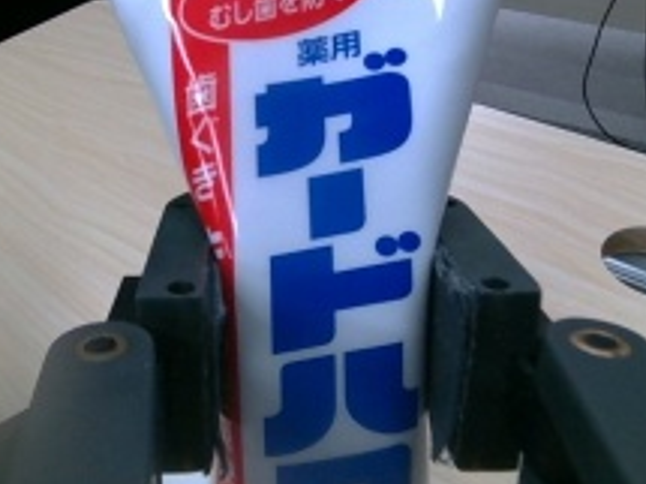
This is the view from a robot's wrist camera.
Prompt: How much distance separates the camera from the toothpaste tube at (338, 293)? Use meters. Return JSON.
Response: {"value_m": 0.088}

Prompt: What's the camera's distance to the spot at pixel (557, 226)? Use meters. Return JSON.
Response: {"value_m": 0.362}

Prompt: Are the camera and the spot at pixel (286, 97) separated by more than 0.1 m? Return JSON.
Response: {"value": false}

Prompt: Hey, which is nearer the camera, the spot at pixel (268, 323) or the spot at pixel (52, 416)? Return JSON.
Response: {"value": "spot at pixel (52, 416)"}

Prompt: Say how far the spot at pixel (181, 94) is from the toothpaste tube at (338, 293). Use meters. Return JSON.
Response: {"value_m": 0.033}

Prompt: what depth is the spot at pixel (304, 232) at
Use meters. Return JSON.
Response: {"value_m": 0.085}

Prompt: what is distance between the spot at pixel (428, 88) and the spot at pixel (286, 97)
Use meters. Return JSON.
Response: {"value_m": 0.018}

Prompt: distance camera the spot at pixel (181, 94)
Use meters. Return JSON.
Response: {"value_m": 0.080}

